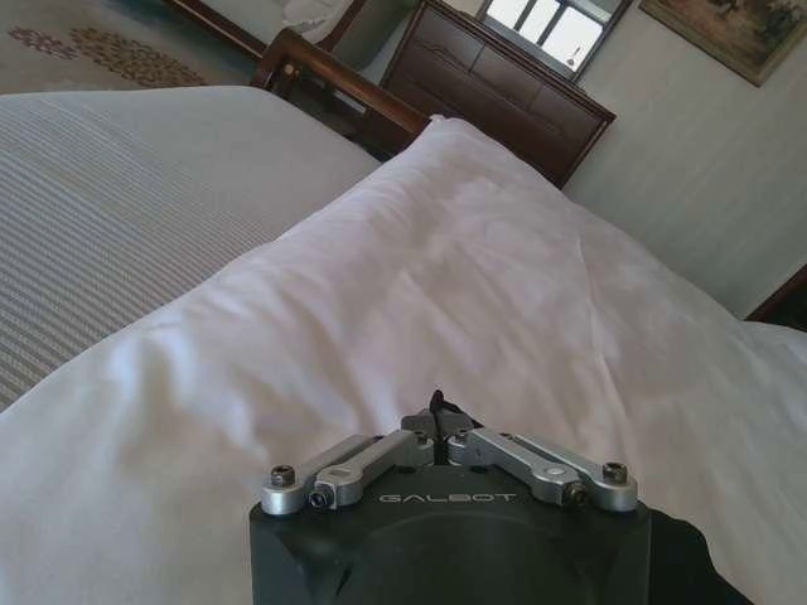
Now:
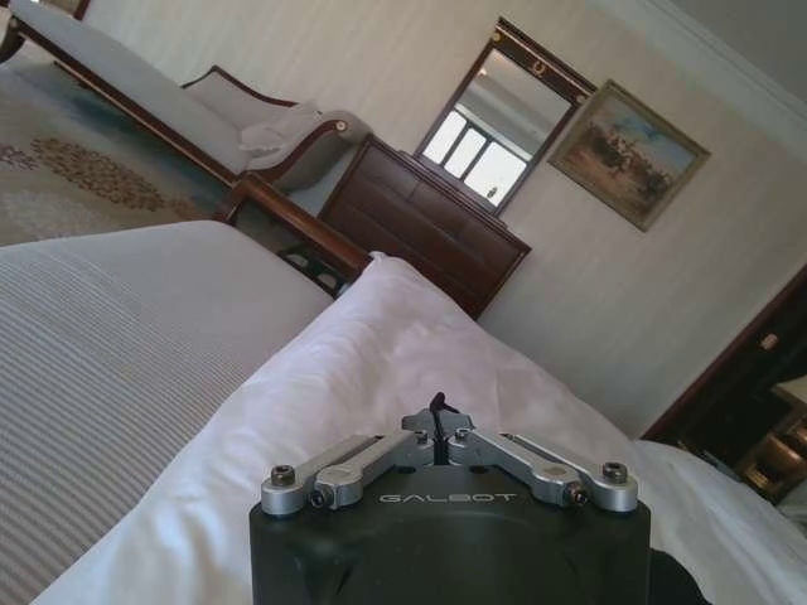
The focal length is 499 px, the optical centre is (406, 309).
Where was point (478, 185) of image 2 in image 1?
[555, 52]
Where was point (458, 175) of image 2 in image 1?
[533, 39]
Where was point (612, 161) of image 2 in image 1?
[721, 0]
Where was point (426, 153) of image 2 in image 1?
[493, 14]
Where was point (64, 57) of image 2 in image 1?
out of view
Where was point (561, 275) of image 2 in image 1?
[650, 148]
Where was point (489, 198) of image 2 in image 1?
[567, 64]
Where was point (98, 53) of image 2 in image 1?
out of view
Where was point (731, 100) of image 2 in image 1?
out of view
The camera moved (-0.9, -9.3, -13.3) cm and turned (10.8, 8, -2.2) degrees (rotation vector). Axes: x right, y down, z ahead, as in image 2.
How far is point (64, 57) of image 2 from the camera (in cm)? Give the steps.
In image 1: out of view, so can't triangulate
Estimated depth ≈ 266.1 cm
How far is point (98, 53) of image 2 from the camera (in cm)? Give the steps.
In image 1: out of view, so can't triangulate
Estimated depth ≈ 267.8 cm
